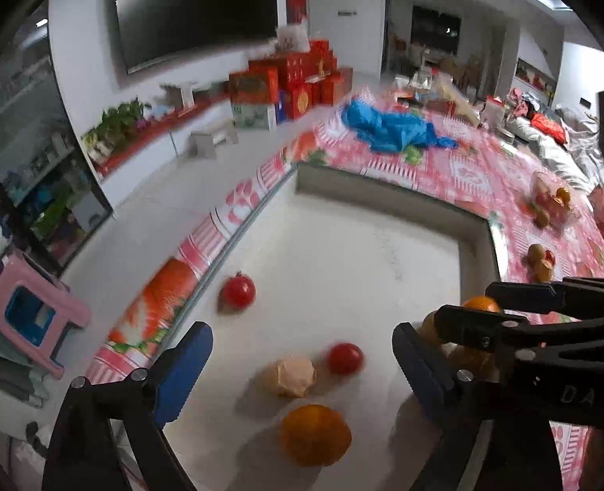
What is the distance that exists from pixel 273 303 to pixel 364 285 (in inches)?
2.81

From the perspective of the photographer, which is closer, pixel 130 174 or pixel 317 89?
pixel 130 174

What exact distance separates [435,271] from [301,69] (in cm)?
218.7

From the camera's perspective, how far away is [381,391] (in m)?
0.130

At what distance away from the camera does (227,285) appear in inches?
6.39

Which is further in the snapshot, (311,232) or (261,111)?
(261,111)

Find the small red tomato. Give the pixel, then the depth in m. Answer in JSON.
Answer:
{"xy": [346, 358], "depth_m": 0.133}

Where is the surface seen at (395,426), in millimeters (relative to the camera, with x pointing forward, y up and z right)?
(113, -113, 59)

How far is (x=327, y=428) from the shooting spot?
92 millimetres

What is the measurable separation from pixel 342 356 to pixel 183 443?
122 mm

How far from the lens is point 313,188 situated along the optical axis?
0.829ft

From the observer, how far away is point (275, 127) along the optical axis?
5.645ft

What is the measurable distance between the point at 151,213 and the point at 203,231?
45.97 inches

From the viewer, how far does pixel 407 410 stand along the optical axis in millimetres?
119

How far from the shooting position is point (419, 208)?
220 mm

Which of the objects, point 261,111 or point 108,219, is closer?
point 108,219

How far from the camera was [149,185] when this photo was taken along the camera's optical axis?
4.043 feet

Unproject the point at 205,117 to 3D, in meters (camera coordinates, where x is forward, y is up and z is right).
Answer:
(1.428, 0.894, -0.662)
